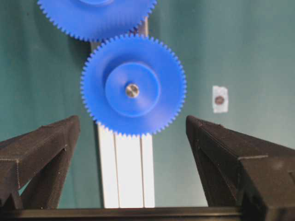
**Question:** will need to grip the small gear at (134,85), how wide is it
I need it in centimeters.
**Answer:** About 10.0 cm.

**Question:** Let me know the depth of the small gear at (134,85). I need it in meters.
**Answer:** It's roughly 0.264 m from the lens.

